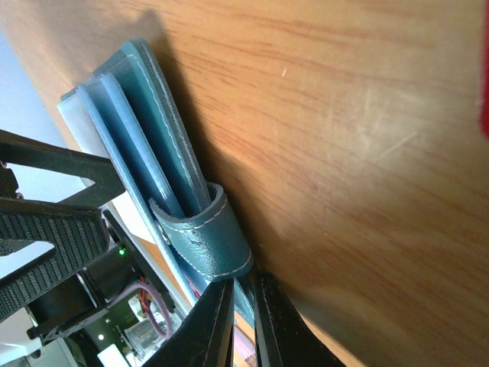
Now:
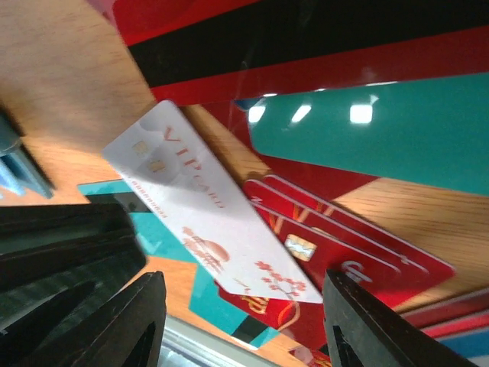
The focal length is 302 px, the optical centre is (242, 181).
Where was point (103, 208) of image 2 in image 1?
moved
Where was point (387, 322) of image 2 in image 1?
on the gripper
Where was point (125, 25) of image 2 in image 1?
out of view
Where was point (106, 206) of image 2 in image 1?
moved
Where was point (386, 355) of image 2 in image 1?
on the gripper
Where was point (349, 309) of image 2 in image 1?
on the gripper
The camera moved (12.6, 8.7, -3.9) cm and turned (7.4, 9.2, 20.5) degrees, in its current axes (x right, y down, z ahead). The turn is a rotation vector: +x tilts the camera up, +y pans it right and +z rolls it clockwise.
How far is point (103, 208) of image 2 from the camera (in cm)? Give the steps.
In image 1: it moved, so can't triangulate
Depth by eye ≈ 9.3 cm
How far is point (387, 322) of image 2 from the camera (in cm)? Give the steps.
In image 1: it moves with the camera, so can't triangulate
Depth by eye ≈ 6.2 cm
